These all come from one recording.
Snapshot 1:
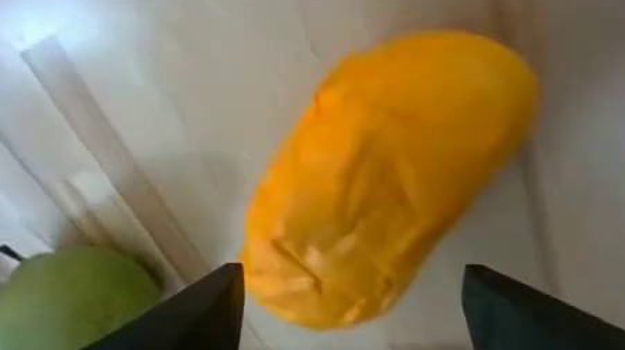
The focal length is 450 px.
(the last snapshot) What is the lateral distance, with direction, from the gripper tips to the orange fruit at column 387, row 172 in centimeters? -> Right by 0.5 centimeters
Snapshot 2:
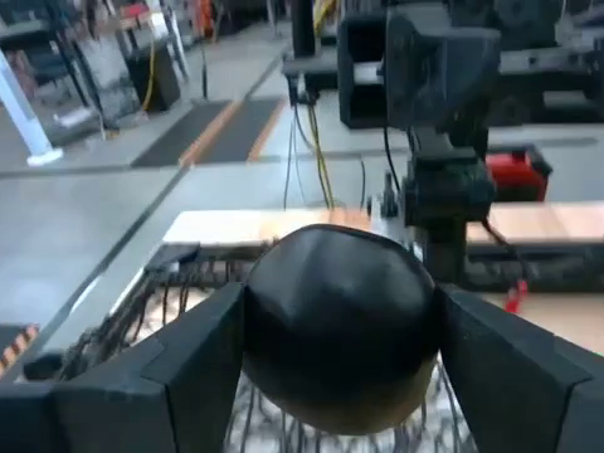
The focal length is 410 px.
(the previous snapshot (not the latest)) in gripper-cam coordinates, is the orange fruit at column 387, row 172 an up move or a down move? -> Up
